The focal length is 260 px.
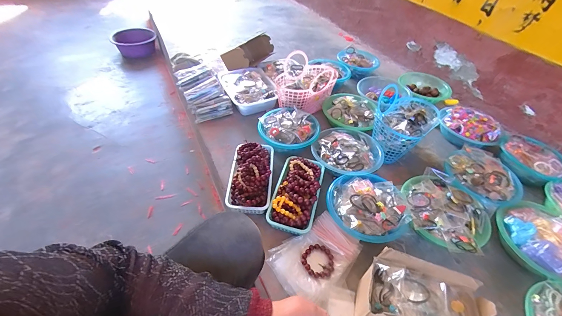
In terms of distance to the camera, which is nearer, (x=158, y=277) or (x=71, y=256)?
(x=71, y=256)

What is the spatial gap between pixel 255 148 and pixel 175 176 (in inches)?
17.68

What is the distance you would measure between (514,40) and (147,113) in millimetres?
1753

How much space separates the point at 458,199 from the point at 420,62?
0.924 metres

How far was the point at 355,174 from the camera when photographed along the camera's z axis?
0.814m

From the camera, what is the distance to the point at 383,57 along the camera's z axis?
1601 mm

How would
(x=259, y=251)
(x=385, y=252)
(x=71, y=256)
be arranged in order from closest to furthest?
(x=71, y=256), (x=259, y=251), (x=385, y=252)

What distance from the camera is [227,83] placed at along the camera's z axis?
1.191 metres

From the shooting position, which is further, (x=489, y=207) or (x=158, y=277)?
(x=489, y=207)

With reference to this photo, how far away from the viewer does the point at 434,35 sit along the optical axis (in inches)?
51.03

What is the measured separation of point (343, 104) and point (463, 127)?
0.459 metres

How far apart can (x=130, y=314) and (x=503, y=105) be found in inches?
57.43

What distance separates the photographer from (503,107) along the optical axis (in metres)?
1.128

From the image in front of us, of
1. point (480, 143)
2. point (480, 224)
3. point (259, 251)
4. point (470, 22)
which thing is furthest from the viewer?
point (470, 22)

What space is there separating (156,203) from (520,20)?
1.565 meters

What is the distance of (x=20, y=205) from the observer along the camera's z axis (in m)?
1.001

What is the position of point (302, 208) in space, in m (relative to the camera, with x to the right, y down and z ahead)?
(0.060, 0.141, 0.723)

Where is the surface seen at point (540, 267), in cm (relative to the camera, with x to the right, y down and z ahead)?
(65.1, 27.5, 65.6)

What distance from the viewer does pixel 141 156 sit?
1198mm

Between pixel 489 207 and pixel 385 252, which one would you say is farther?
pixel 489 207

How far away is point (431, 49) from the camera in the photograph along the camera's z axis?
52.08 inches

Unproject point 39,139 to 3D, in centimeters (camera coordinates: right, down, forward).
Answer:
(-112.4, -8.6, 121.5)

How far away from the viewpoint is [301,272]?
66.4cm
